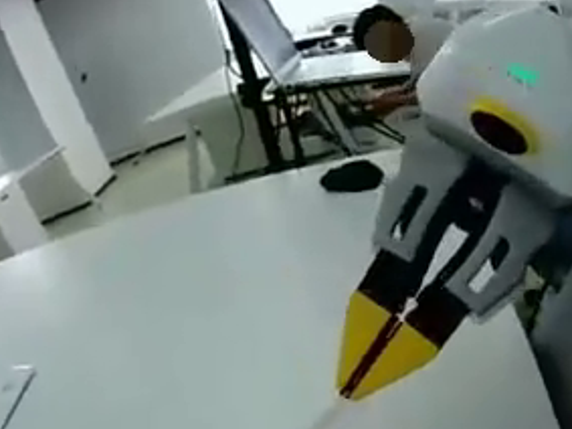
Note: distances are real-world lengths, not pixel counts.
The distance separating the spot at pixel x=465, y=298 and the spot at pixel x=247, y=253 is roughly 0.419 m.
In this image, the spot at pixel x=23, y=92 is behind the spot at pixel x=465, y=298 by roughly 3.500 m.
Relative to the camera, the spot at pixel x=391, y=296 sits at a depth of 0.198 m.
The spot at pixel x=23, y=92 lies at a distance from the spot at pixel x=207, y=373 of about 4.434 m.
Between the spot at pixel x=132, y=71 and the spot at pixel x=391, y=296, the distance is 5.106 m.
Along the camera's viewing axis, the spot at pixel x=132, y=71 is 4.633 m out.
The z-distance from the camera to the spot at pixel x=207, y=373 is 0.392 m.
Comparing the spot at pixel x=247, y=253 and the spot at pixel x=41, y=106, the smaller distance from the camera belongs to the spot at pixel x=247, y=253.
